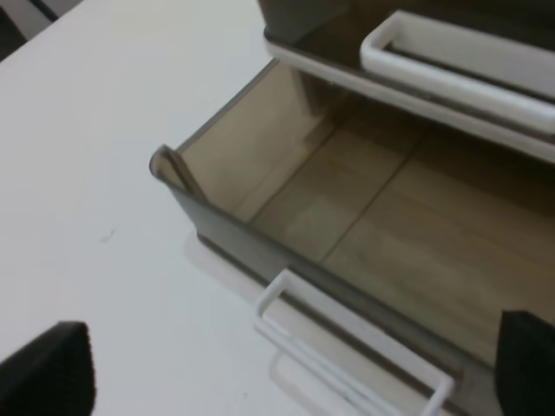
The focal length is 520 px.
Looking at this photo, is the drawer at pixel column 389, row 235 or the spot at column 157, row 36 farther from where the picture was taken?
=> The spot at column 157, row 36
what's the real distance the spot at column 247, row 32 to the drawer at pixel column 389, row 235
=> Roughly 27.5 cm
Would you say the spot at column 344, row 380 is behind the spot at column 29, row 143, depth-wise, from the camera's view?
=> Nope
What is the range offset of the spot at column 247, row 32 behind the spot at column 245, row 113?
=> Roughly 17.2 cm
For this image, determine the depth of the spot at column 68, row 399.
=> Roughly 10.7 cm
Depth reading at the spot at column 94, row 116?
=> Roughly 50.0 cm
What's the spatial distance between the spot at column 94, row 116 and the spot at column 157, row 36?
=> Roughly 11.8 cm
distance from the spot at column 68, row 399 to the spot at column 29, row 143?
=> Roughly 44.6 cm
